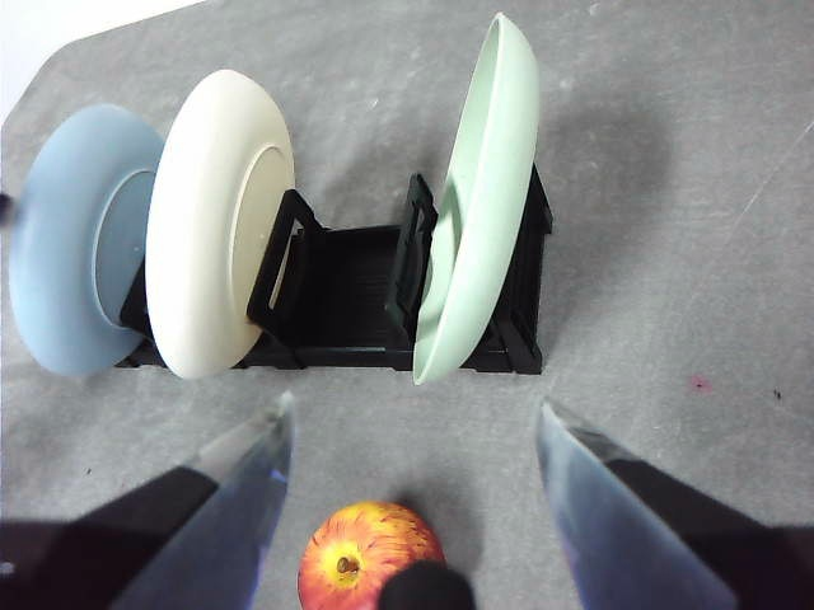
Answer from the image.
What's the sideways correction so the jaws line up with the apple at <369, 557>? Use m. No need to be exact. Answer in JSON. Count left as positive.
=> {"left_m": 0.02}
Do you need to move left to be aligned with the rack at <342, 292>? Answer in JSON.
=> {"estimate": true}
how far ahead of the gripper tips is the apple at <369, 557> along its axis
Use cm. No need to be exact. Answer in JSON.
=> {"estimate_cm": 10}
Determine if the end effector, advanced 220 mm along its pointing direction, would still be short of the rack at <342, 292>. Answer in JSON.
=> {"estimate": true}
